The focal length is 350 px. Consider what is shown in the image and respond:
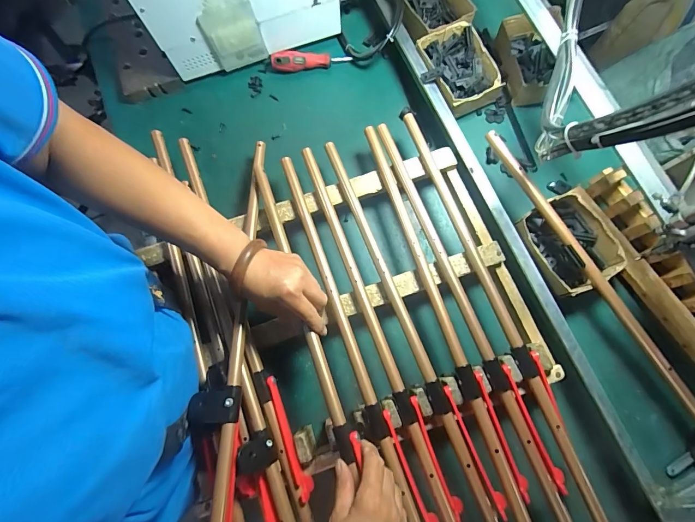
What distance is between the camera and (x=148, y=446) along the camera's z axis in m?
0.278

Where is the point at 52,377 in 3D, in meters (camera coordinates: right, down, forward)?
(-0.180, 0.071, 0.217)

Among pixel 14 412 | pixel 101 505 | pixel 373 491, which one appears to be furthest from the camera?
pixel 373 491

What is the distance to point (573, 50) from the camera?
0.459m

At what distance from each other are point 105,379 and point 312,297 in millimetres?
225

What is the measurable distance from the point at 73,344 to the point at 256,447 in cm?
25.8

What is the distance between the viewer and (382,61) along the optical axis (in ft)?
2.175

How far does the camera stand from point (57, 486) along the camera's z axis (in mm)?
206

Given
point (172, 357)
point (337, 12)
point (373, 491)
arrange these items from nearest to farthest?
1. point (373, 491)
2. point (172, 357)
3. point (337, 12)

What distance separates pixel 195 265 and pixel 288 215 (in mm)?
150

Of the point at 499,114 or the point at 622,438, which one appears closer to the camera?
the point at 622,438

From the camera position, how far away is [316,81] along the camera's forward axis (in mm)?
650

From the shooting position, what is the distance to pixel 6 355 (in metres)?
0.194

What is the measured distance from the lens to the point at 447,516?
0.416 m

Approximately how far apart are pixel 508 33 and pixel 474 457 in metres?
0.676

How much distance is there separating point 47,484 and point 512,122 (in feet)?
2.361

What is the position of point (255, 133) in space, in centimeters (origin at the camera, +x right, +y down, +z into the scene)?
(-16.5, -22.7, 63.1)

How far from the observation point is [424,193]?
1.924ft

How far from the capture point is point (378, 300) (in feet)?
1.632

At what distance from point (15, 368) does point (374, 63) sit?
0.669 meters

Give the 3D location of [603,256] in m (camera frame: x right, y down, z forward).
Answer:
(0.382, -0.006, 0.529)

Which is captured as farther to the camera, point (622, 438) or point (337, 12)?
point (337, 12)

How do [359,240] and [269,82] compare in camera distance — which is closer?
[359,240]
